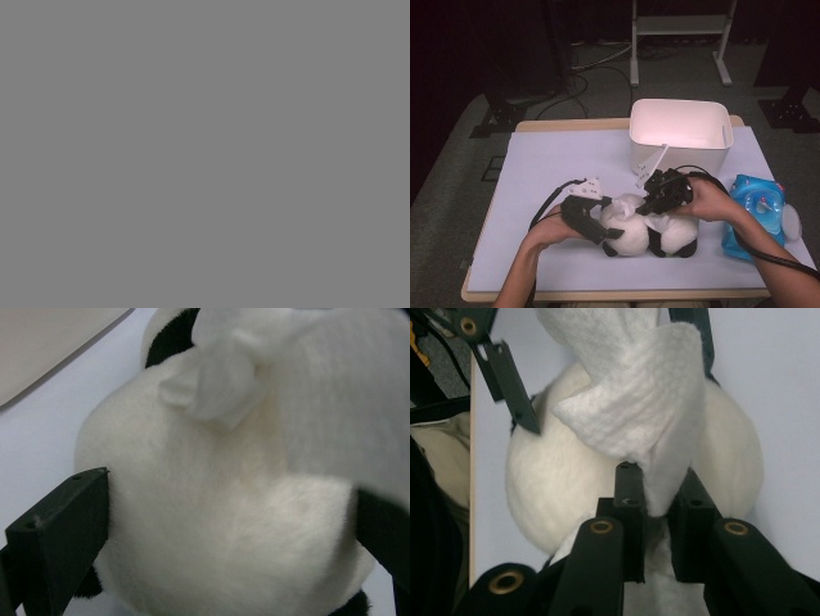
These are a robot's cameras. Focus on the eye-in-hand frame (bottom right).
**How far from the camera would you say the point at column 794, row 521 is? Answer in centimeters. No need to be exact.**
Roughly 21 centimeters.

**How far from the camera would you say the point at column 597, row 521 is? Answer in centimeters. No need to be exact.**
Roughly 7 centimeters.

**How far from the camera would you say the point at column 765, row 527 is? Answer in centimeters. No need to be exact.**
Roughly 21 centimeters.

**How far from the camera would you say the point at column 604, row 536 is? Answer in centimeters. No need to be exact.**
Roughly 7 centimeters.

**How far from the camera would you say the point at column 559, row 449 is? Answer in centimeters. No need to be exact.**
Roughly 13 centimeters.

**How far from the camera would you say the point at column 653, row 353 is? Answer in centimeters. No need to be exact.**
Roughly 8 centimeters.

